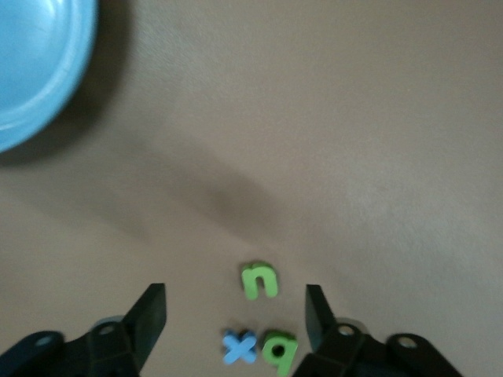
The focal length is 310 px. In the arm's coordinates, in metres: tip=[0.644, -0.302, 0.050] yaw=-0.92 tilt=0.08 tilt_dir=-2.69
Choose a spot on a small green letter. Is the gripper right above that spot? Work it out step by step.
Small green letter: at (262, 270)
Where the gripper would land: (241, 264)
Gap right in the image ≈ 0.016 m
Gap up in the image ≈ -0.002 m
Image right, in the arm's axes = (cos(yaw), sin(yaw)) = (cos(-0.92), sin(-0.92)) = (0.606, -0.796)
Image up, in the arm's axes = (-sin(yaw), cos(yaw)) = (0.796, 0.606)
Move = gap right · image right + gap up · image up = 0.016 · (0.606, -0.796) + (-0.002) · (0.796, 0.606) = (0.008, -0.014) m
Goal = tip + move = (0.644, -0.302) + (0.008, -0.014) = (0.652, -0.316) m
Length of the move = √(0.008² + (-0.014)²) = 0.016 m
Lined up (within 0.02 m)? 0.016 < 0.02, so yes
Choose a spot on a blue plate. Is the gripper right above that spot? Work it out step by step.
Blue plate: at (48, 35)
Where the gripper would land: (241, 264)
Gap right in the image ≈ -0.114 m
Gap up in the image ≈ 0.156 m
Image right, in the arm's axes = (cos(yaw), sin(yaw)) = (cos(-0.92), sin(-0.92)) = (0.606, -0.796)
Image up, in the arm's axes = (-sin(yaw), cos(yaw)) = (0.796, 0.606)
Move = gap right · image right + gap up · image up = -0.114 · (0.606, -0.796) + 0.156 · (0.796, 0.606) = (0.055, 0.185) m
Goal = tip + move = (0.644, -0.302) + (0.055, 0.185) = (0.699, -0.117) m
Length of the move = √(0.055² + 0.185²) = 0.193 m
Lined up (within 0.02 m)? 0.193 ≥ 0.02, so no
